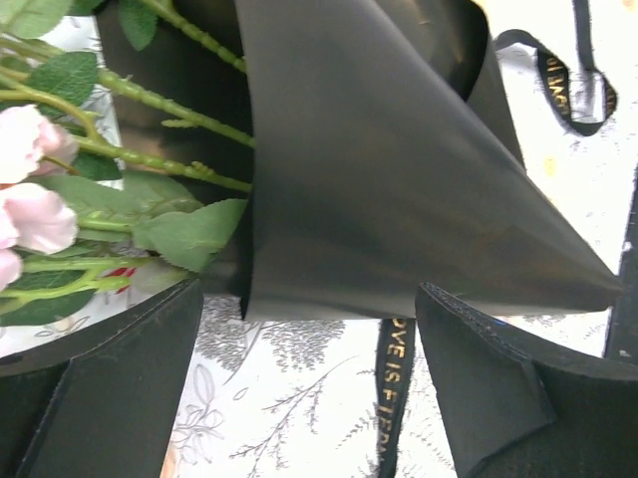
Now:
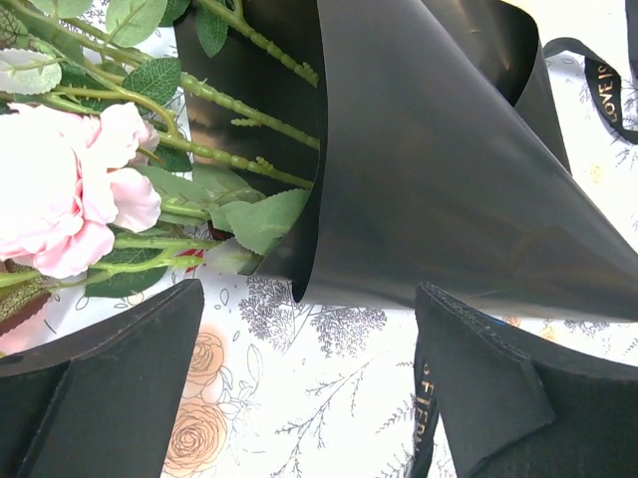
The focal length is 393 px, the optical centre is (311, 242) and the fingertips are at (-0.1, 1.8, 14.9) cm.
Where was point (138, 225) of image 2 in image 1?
[51, 246]
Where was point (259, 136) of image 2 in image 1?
[198, 138]
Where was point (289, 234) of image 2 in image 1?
[227, 248]
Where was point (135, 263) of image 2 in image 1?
[53, 287]
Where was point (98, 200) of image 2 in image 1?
out of view
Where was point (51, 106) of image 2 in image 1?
out of view
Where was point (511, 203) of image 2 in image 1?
[466, 205]
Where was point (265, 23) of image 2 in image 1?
[199, 12]
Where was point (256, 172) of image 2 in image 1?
[195, 178]
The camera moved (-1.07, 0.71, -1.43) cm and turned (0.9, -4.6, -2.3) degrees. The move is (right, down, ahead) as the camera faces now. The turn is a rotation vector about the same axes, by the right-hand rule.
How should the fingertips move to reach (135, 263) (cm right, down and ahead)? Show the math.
Same point in image 1: (53, 287)
Lens distortion: small
Corrected for the turn = (53, 287) rotated by (-0.9, 4.6, 2.3) degrees = (94, 282)
Parallax in x = 94 - 135 = -41 px
Pixels from centre = 94 - 311 = -217 px
Depth = (focal length * move right - pixels from centre * move ahead) / parallax = (393 * (-1.07) - (-217) * (-1.43)) / (-41) = (-420.51 - 310.31) / (-41) = -730.82 / (-41) = 17.8 cm
Right of the camera = (x - centre x) * depth / focal length = (135 - 311) * 17.8 / 393 = -8.0 cm
Down from the camera = (y - centre y) * depth / focal length = (263 - 242) * 17.8 / 393 = 1.0 cm
Offset = (right, down, depth) - fingertips = (-8.0, 1.0, 17.8) - (-0.1, 1.8, 14.9) = (-7.9, -0.8, 2.9) cm
Between the fingers? no
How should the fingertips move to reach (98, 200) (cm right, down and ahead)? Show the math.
Same point in image 1: out of view, so can't triangulate
Depth by eye ~ 13.5 cm
Right of the camera = (x - centre x) * depth / focal length = (98 - 311) * 13.5 / 393 = -7.3 cm
Down from the camera = (y - centre y) * depth / focal length = (200 - 242) * 13.5 / 393 = -1.4 cm
Offset = (right, down, depth) - fingertips = (-7.3, -1.4, 13.5) - (-0.1, 1.8, 14.9) = (-7.2, -3.2, -1.4) cm
Between the fingers? no
